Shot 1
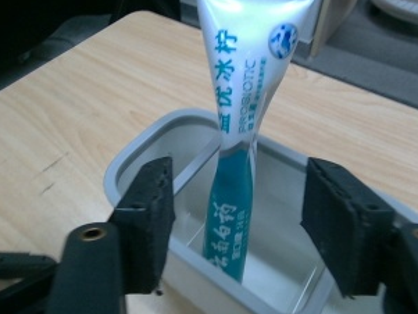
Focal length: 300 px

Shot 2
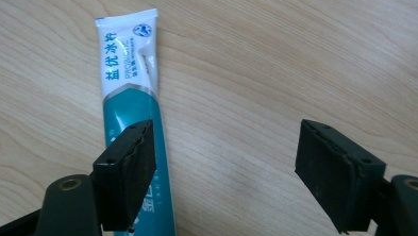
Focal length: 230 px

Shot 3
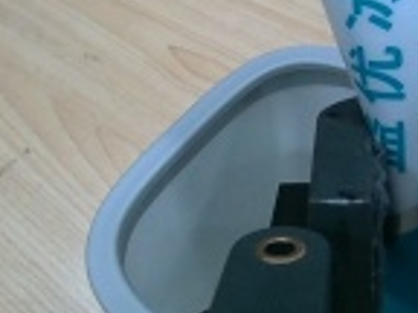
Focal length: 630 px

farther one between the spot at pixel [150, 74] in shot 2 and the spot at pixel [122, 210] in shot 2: The spot at pixel [150, 74] in shot 2.
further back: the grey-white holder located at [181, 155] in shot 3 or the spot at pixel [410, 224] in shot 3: The grey-white holder located at [181, 155] in shot 3.
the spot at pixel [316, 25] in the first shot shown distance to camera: 132.7 centimetres.
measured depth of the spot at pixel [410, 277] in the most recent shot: 9.1 centimetres.
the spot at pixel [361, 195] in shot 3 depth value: 7.6 centimetres.
